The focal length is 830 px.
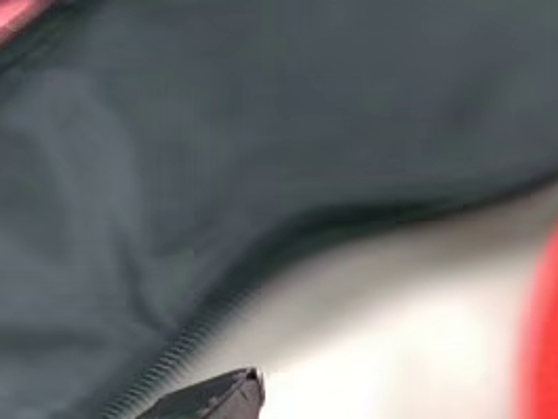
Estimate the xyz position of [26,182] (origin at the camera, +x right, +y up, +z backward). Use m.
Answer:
(-0.067, 0.007, -0.236)

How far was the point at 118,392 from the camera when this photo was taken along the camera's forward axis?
0.662 feet

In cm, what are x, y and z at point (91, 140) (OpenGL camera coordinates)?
(-5.0, 1.8, -23.9)

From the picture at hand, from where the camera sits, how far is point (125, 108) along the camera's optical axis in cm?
24.2

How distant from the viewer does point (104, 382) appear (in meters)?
0.204

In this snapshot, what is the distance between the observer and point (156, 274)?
216 millimetres

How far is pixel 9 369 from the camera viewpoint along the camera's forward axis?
210 mm

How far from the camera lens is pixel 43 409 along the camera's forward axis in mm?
203

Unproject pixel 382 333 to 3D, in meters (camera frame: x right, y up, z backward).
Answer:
(0.026, -0.031, -0.206)

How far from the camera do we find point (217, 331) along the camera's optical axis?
0.210 meters

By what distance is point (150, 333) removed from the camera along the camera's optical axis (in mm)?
208

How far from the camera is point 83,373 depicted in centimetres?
20.6
